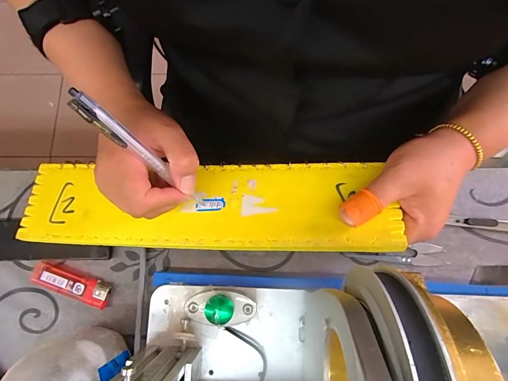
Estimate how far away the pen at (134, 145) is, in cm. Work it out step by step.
Opposite edges: (67, 90), (203, 206)
Physical size across the line of sight ≈ 14.1 cm
Apparent size = √((203 - 67)² + (206 - 90)²) = 179 px
Focal length ≈ 310 px
Depth = focal length · physical size / apparent size = 310 · 14.1 / 179 = 24.4 cm
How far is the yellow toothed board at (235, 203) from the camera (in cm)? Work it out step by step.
Opposite edges: (24, 208), (400, 208)
Physical size across the line of sight ≈ 34.7 cm
Apparent size = 400 - 24 = 376 px
Depth = focal length · physical size / apparent size = 310 · 34.7 / 376 = 28.6 cm
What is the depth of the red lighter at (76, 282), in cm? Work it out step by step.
Opposite edges: (33, 268), (109, 298)
Physical size across the line of sight ≈ 8.0 cm
Apparent size = √((109 - 33)² + (298 - 268)²) = 82 px
Depth = focal length · physical size / apparent size = 310 · 8.0 / 82 = 30.2 cm
